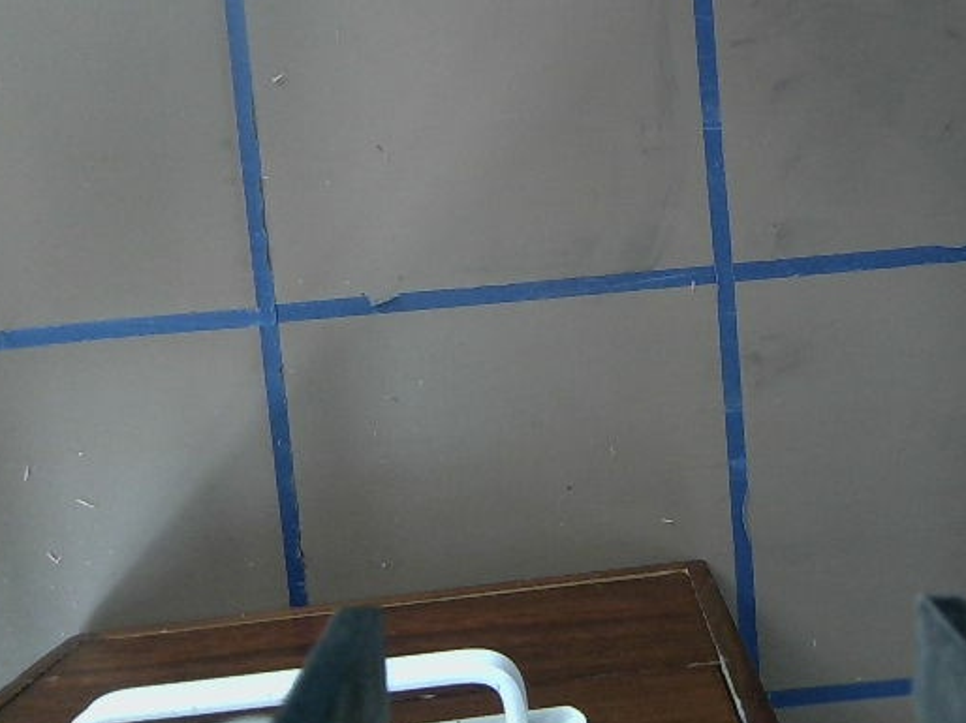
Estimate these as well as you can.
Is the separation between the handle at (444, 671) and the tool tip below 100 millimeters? No
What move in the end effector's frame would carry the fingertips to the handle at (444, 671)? Left: 62 millimeters; down: 93 millimeters; forward: 150 millimeters
